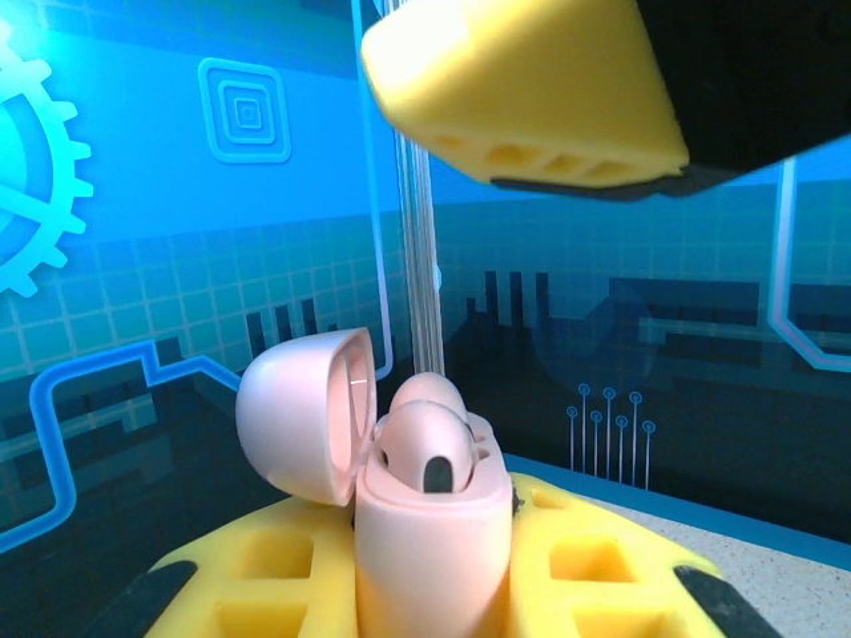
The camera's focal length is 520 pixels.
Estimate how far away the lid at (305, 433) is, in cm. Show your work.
Real size ≈ 2.1 cm
Edges: (305, 336), (305, 499)
Size in pixels = 499 - 336 = 163 px
Distance = focal length · real size / size in pixels = 520 · 2.1 / 163 = 6.7 cm
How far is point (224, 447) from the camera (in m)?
0.628
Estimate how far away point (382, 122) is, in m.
0.798
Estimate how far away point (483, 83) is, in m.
0.084
